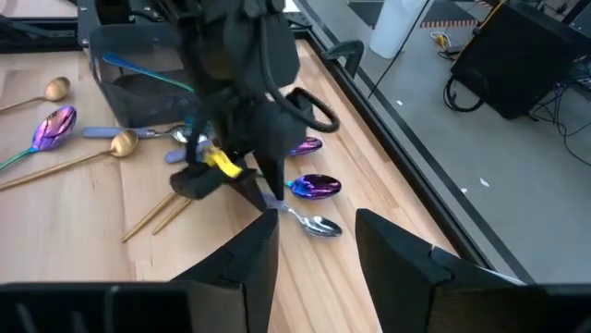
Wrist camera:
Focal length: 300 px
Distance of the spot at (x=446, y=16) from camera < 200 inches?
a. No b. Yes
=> b
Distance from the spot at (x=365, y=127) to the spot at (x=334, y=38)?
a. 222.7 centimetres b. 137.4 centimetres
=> a
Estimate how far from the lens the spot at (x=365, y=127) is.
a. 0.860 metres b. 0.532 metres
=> b
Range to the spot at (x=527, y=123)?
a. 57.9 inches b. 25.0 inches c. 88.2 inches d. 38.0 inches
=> c
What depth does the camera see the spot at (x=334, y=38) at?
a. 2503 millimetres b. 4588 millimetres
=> a
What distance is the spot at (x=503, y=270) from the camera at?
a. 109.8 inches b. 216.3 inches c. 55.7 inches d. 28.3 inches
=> c
